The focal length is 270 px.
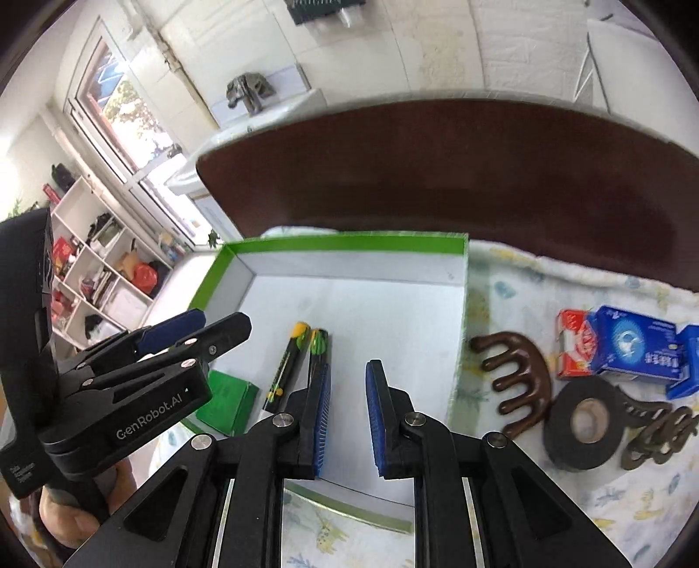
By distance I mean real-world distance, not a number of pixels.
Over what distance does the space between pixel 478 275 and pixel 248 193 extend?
0.275m

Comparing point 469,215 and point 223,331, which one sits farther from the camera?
point 469,215

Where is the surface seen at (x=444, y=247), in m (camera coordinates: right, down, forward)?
(0.077, -0.041, 0.204)

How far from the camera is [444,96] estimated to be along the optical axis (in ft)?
0.434

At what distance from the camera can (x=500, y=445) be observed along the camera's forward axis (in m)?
0.060

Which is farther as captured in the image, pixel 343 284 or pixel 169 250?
pixel 169 250

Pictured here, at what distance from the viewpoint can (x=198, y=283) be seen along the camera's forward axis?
1.577 metres

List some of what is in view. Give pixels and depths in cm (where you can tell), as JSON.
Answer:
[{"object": "packet", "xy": [225, 404], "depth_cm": 23.2}, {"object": "markers", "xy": [288, 358], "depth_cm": 24.7}, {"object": "black tape roll", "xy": [583, 426]}, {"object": "brown comb", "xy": [518, 378], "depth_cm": 16.9}]

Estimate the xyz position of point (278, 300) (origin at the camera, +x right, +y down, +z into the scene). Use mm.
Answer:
(-81, 2, 311)

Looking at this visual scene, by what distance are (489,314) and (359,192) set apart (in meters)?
0.164

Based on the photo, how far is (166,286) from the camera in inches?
69.65

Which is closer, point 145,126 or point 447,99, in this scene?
point 447,99

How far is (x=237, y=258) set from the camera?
322 millimetres

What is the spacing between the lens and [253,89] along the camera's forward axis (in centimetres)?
55.0

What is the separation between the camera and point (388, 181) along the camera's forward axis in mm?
217

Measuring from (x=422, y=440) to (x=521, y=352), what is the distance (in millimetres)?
158

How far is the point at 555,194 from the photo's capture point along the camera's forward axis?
150mm

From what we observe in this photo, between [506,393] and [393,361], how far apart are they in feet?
0.330
